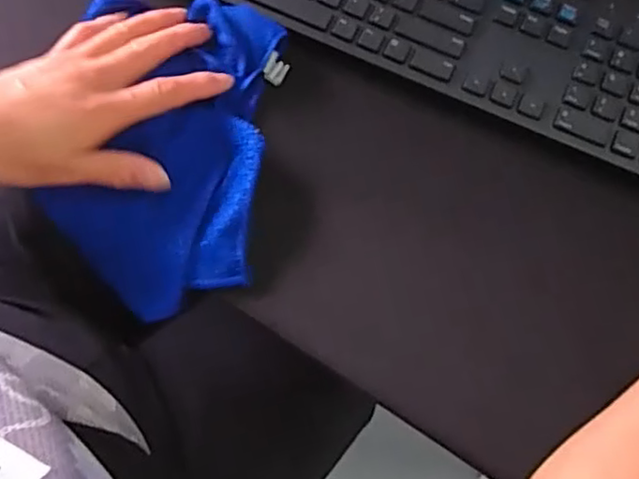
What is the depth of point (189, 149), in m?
0.385
